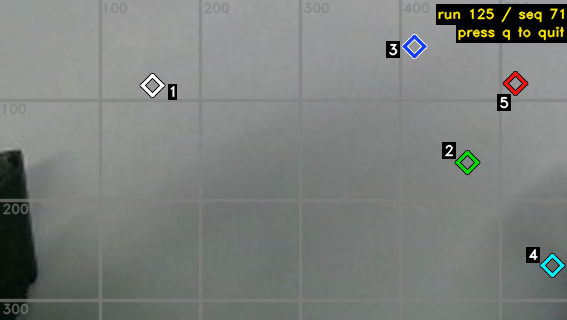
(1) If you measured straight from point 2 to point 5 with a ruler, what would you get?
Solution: 2.1 centimetres.
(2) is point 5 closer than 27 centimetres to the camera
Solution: Yes.
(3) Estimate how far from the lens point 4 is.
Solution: 10.3 centimetres.
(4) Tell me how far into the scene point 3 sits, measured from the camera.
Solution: 12.0 centimetres.
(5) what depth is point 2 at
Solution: 11.0 centimetres.
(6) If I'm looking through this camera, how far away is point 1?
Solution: 11.5 centimetres.
